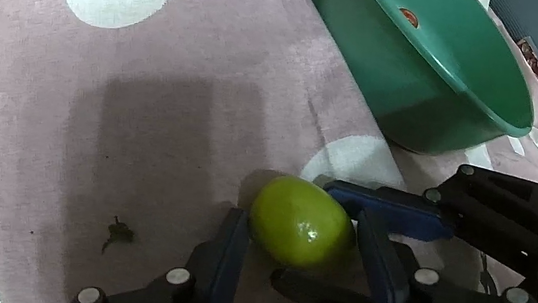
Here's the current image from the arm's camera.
Since the pink spotted cloth at (53, 91) won't move, the green fruit at (302, 221) must go to the left in the image to meet it.
The vertical direction in the picture that takes the green fruit at (302, 221) to the pink spotted cloth at (53, 91) is up.
